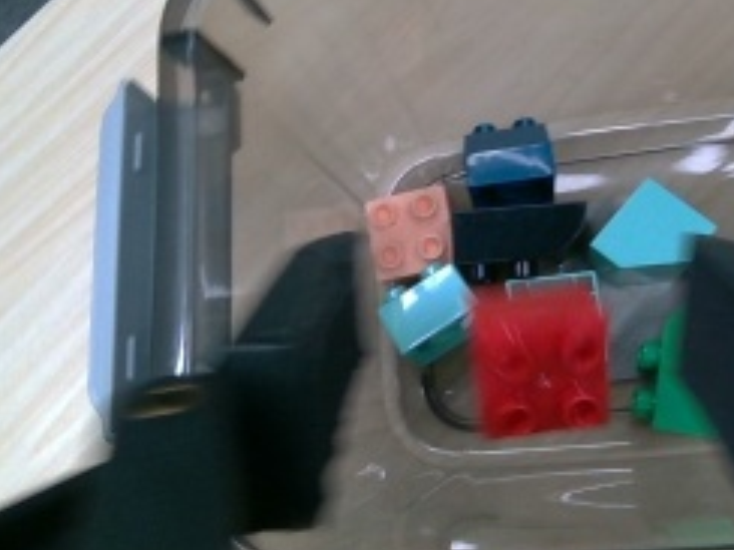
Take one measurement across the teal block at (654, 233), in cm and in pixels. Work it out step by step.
Real size ≈ 3.0 cm
Opposite edges: (626, 268), (681, 200)
Size in pixels = sqrt((681 - 626)^2 + (268 - 200)^2) = 87 px
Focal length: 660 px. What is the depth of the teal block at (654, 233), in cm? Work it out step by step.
Distance = focal length * real size / size in pixels = 660 * 3.0 / 87 = 22.8 cm
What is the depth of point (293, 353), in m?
0.072
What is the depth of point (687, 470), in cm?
23.5
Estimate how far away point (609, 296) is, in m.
0.248
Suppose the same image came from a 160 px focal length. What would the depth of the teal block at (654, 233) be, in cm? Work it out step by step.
Distance = focal length * real size / size in pixels = 160 * 3.0 / 87 = 5.5 cm
